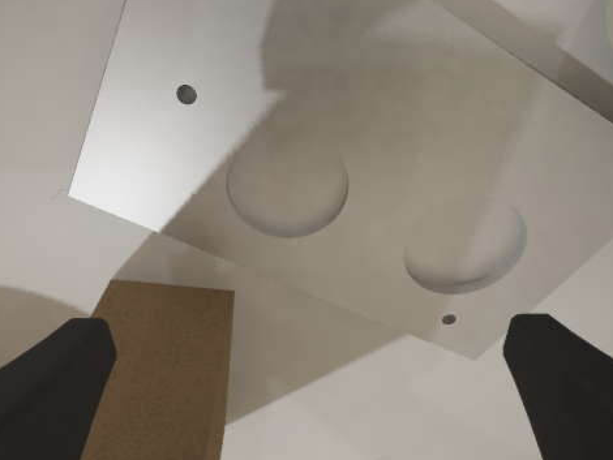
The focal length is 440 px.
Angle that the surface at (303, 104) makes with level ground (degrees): 0
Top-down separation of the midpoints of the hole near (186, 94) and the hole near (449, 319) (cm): 12
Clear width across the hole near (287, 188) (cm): 4
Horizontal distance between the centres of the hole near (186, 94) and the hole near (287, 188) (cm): 4
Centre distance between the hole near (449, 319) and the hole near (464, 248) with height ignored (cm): 3
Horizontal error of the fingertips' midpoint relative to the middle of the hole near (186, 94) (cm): 5
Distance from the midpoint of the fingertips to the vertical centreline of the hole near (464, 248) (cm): 6
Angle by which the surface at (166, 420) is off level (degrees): 90
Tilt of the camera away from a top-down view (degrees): 34
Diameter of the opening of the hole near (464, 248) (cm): 4
